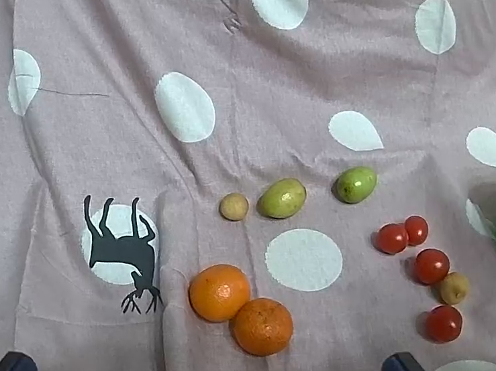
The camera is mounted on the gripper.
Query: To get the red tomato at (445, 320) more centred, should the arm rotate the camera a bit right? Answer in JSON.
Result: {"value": "yes"}
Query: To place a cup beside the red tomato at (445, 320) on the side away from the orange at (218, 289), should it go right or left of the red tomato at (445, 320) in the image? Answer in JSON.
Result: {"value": "right"}
